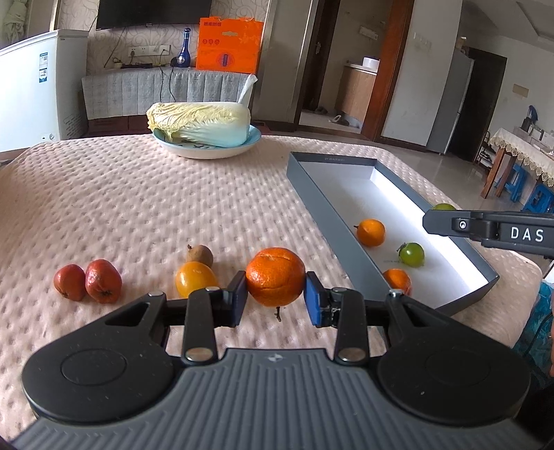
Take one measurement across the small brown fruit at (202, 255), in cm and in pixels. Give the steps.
True size ~ 2.3 cm
Edges: (187, 252), (213, 257)
Size in the image = sqrt((213 - 187)**2 + (257 - 252)**2) = 26 px
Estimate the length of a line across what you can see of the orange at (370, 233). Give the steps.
True size ~ 3.2 cm
Edges: (370, 218), (370, 246)
Size in the image = 246 - 218 = 28 px
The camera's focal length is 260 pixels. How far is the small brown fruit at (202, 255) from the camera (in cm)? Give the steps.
Depth = focal length * true size / size in the image = 260 * 2.3 / 26 = 23.0 cm
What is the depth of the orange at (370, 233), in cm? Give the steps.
Depth = focal length * true size / size in the image = 260 * 3.2 / 28 = 29.7 cm
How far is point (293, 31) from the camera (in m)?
1.738
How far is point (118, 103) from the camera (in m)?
1.405
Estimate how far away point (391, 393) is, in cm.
4.3
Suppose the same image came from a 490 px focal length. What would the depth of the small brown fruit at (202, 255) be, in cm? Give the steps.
Depth = focal length * true size / size in the image = 490 * 2.3 / 26 = 43.3 cm
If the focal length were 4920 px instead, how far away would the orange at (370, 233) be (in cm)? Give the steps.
Depth = focal length * true size / size in the image = 4920 * 3.2 / 28 = 562.3 cm
